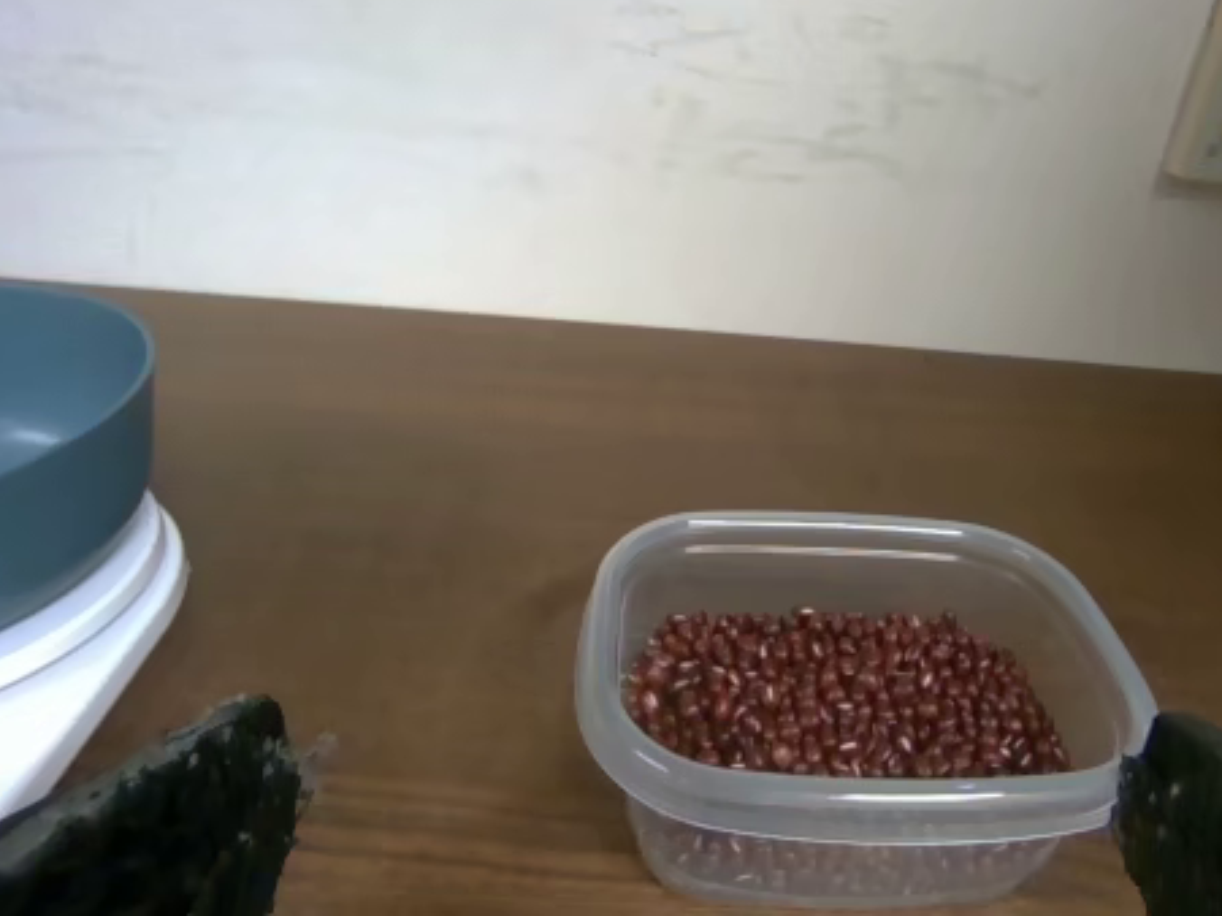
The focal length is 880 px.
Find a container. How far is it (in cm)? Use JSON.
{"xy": [773, 838], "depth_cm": 23.1}
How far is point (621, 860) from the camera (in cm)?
26.7
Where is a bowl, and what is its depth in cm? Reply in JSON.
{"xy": [4, 364], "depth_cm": 34.2}
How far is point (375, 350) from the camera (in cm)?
55.0
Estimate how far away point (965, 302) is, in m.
0.627
